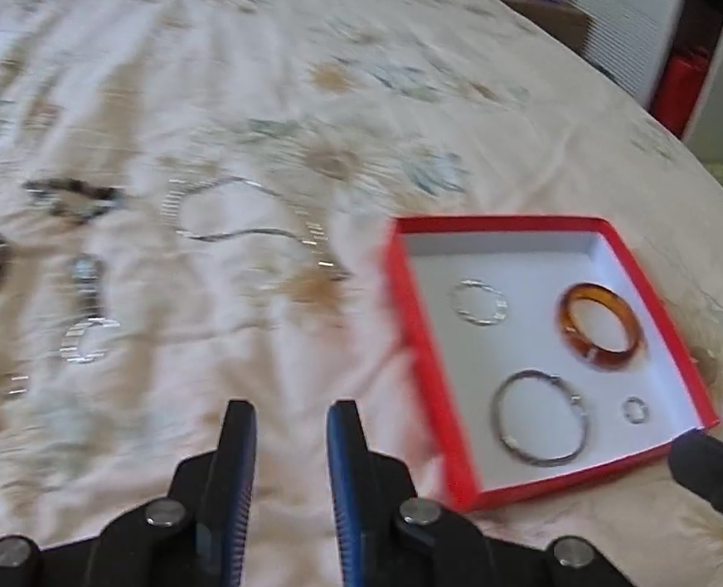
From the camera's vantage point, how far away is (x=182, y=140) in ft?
1.54

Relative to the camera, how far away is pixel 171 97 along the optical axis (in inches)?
20.88

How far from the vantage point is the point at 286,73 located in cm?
59.5

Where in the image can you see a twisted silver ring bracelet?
(479, 302)

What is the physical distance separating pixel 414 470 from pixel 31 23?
1001mm

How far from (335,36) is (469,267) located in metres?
0.51

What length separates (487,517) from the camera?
0.875 feet

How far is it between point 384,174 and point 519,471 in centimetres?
28.3

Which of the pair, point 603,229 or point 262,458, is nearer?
point 262,458

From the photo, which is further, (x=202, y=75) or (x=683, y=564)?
(x=202, y=75)

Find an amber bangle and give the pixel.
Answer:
(599, 335)

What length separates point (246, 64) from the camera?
0.61m

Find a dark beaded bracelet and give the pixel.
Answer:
(73, 198)

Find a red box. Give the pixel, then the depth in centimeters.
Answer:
(676,337), 33.5 centimeters

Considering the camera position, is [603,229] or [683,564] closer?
[683,564]

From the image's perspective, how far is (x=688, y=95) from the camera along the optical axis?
1.36 metres

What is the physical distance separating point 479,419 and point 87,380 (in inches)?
9.80

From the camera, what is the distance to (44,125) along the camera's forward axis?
47.3 cm

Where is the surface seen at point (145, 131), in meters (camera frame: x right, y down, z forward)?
(-0.223, -0.171, 0.480)

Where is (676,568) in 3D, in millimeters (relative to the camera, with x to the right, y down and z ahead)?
(201, 167, 237)

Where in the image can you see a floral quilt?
(175, 72)

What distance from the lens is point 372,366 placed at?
324 mm

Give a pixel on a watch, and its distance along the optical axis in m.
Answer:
(88, 308), 0.326 m
